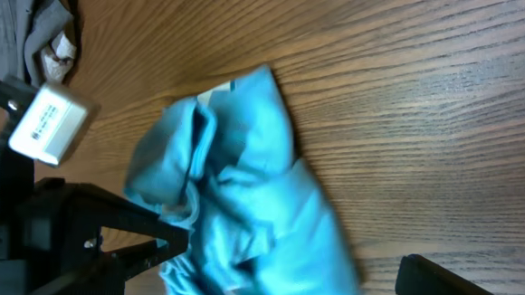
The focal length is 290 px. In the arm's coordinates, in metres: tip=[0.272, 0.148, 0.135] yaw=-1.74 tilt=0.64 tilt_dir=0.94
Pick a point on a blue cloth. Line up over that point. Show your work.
Blue cloth: at (218, 176)
Going straight down, the gripper lands at: (372, 184)
Error right in the image ≈ -0.127 m
Error up in the image ≈ -0.004 m
Image right, in the arm's axes = (cos(yaw), sin(yaw)) = (cos(-1.74), sin(-1.74)) = (-0.168, -0.986)
Image up, in the arm's axes = (-sin(yaw), cos(yaw)) = (0.986, -0.168)
Move = error right × image right + error up × image up = -0.127 × (-0.168, -0.986) + (-0.004) × (0.986, -0.168) = (0.017, 0.126) m
Goal = tip + move = (0.272, 0.148) + (0.017, 0.126) = (0.289, 0.274) m
Length of the move = √(0.017² + 0.126²) = 0.127 m
Lined up before the move (within 0.02 m)? 0.127 ≥ 0.02, so no
